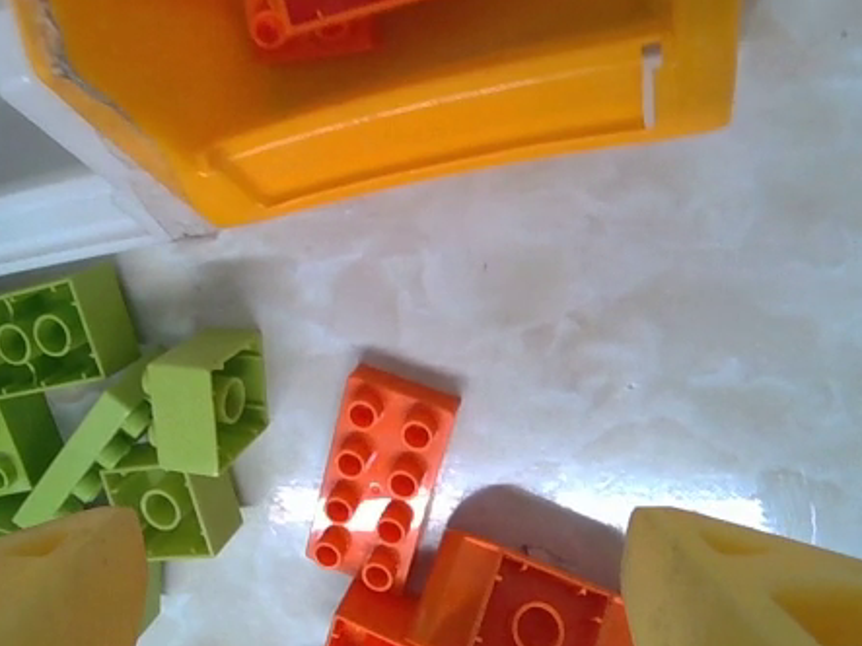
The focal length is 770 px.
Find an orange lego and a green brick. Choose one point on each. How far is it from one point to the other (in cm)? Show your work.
Orange lego: at (394, 427), depth ~ 21.3 cm
Green brick: at (61, 333), depth ~ 23.3 cm
Gap in the image plane ~ 10.4 cm
Depth gap = 23.3 - 21.3 = 2.0 cm
Distance = sqrt(gap in the image plane**2 + depth gap**2) = sqrt(10.4**2 + 2.0**2) = 10.6 cm
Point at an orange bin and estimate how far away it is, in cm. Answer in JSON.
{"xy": [598, 41], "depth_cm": 14.3}
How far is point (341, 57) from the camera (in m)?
0.198
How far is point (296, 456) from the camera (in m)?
0.237
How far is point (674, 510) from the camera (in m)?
0.087
